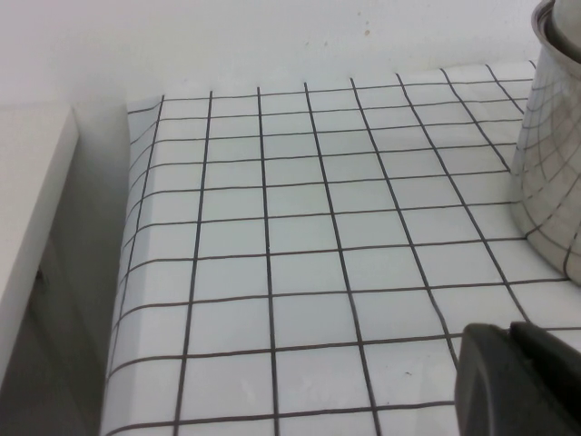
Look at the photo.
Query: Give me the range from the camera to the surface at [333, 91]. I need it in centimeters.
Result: 52.4
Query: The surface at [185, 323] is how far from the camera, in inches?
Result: 12.1
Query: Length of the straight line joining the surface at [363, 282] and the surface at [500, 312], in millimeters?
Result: 78
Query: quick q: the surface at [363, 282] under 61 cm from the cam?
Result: yes
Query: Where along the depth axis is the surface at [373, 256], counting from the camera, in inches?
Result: 13.7
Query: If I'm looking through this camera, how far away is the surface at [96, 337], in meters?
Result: 0.673
